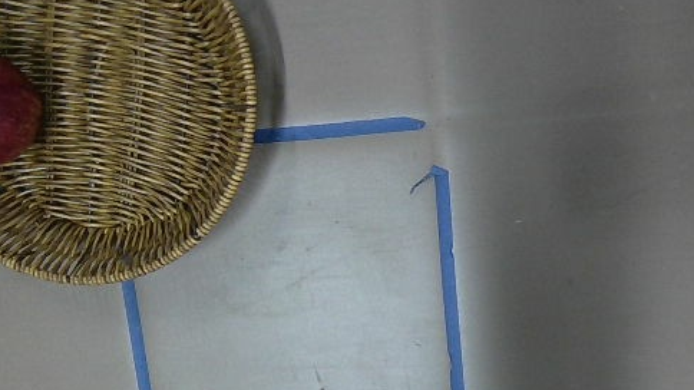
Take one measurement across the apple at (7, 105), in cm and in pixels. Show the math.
Real size ~ 6.4 cm
Edges: (7, 60), (7, 161)
Size in pixels = 161 - 60 = 101 px
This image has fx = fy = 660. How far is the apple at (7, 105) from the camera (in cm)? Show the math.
Depth = focal length * real size / size in pixels = 660 * 6.4 / 101 = 41.8 cm
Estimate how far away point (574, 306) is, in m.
0.480
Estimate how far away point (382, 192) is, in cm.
47.2
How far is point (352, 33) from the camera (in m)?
0.454
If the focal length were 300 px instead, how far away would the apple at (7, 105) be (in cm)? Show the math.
Depth = focal length * real size / size in pixels = 300 * 6.4 / 101 = 19.0 cm
